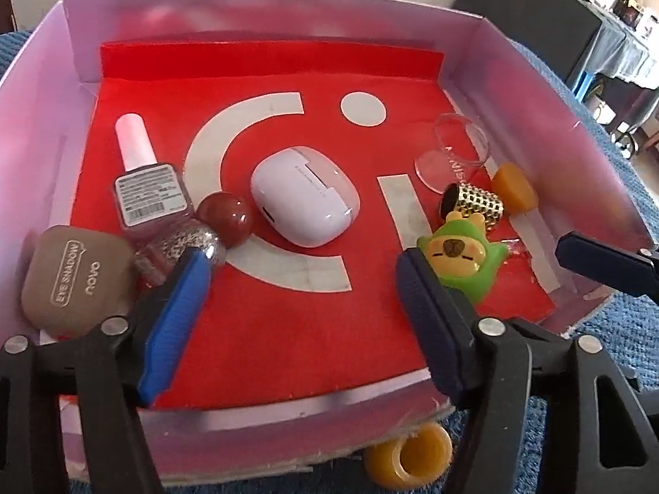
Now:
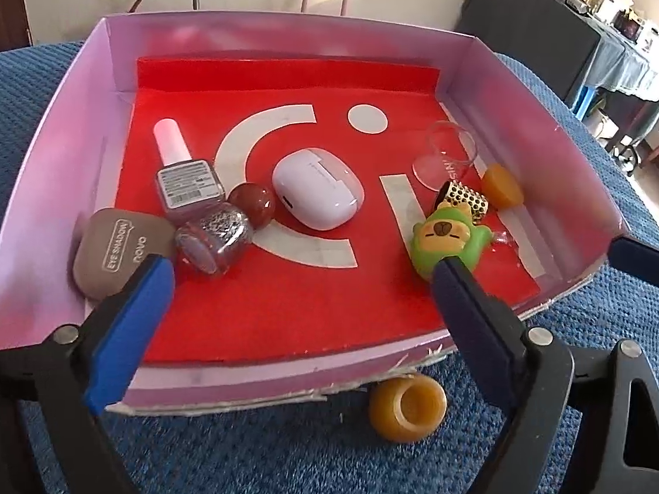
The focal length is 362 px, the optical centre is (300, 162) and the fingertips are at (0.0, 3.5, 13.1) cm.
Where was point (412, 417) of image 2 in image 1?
[412, 468]
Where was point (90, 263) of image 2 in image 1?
[38, 293]
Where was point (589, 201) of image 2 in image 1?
[607, 202]
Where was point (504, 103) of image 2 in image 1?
[514, 91]
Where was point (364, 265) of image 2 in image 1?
[360, 288]
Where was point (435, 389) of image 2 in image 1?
[439, 435]
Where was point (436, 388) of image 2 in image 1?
[440, 434]
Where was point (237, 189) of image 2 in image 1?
[207, 200]
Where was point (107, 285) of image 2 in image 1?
[59, 320]
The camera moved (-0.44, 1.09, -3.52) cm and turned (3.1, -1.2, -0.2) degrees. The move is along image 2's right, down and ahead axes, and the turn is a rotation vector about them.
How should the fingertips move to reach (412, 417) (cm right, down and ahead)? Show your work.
Same point in image 1: (412, 468)
Lens distortion: too large to triangulate
Depth by eye ≈ 12.6 cm
Right of the camera ≈ 5.0 cm
Down from the camera ≈ 11.4 cm
Offset = (right, down, depth) − fingertips = (5.0, 11.4, 12.6) − (0.0, 3.5, 13.1) = (5.0, 7.9, -0.5) cm
Is that point where the fingertips would close? no
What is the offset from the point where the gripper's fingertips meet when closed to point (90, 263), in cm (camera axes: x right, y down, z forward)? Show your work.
Same point in image 1: (38, 293)
Lens distortion: too large to triangulate
Depth by eye ≈ 14.2 cm
Right of the camera ≈ -9.7 cm
Down from the camera ≈ 4.6 cm
Offset = (right, down, depth) − fingertips = (-9.7, 4.6, 14.2) − (0.0, 3.5, 13.1) = (-9.7, 1.1, 1.1) cm
Is that point where the fingertips would close? no
